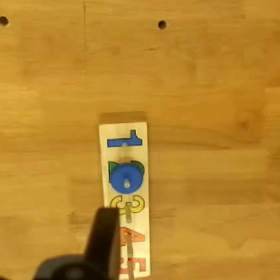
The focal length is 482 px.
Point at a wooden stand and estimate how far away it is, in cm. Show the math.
Location: (138, 222)
Edge pixels: (103, 200), (148, 199)
Size in pixels = √((148 - 103)² + (200 - 199)²) = 45 px
Actual size ≈ 5.5 cm
Distance = focal length · actual size / size in pixels = 482 · 5.5 / 45 = 58.9 cm
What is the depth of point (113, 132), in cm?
54.8
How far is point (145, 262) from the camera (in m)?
0.633
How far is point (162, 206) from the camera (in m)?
0.601
